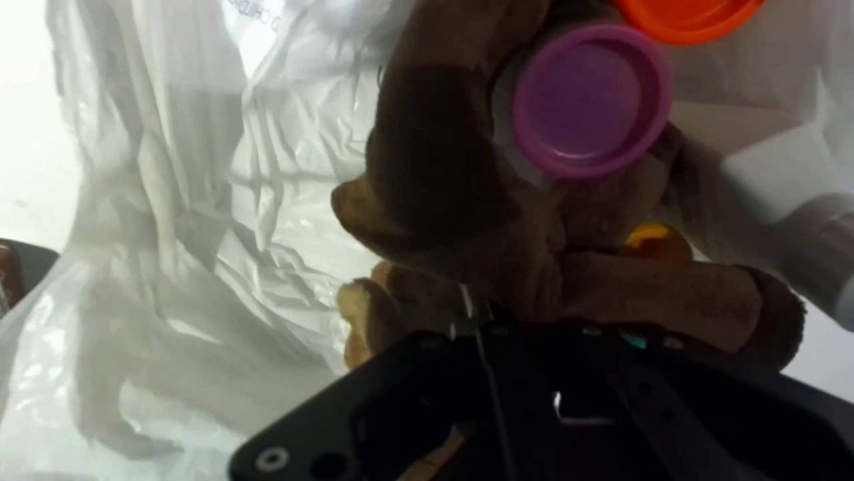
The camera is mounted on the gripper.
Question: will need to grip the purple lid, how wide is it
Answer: around 5.1cm

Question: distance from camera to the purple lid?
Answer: around 16.3cm

